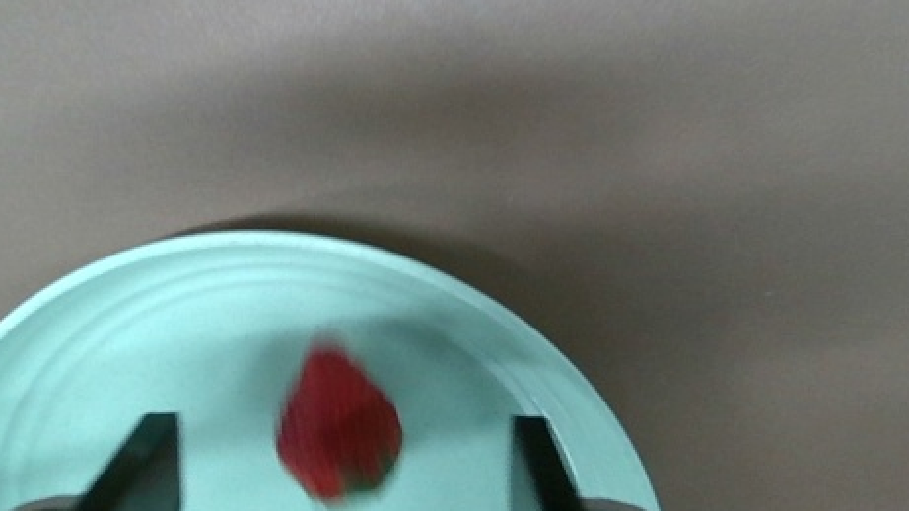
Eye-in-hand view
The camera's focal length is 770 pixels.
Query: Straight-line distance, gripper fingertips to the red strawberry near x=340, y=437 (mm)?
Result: 17 mm.
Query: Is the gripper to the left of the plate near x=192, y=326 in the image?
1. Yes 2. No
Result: 2.
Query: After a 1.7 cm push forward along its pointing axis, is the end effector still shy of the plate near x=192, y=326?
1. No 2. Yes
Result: 2.
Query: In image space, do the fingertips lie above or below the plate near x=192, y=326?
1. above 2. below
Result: 2.
